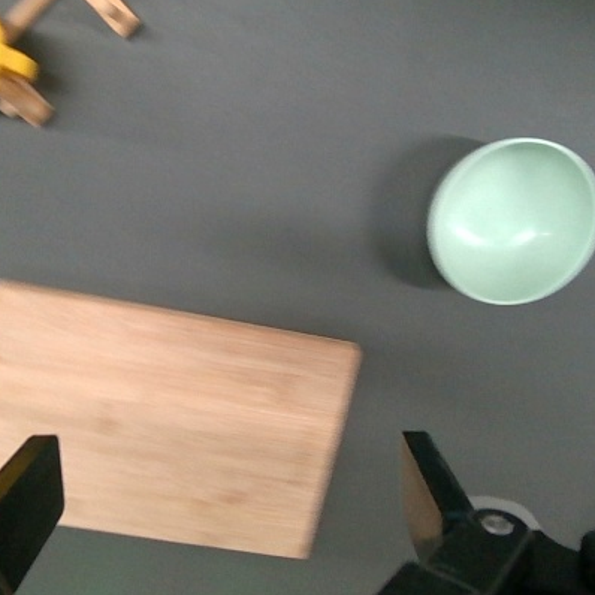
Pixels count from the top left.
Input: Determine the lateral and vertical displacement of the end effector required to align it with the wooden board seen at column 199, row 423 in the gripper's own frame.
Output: 5.5 cm left, then 13.1 cm down
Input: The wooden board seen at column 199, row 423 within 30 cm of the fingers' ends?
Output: no
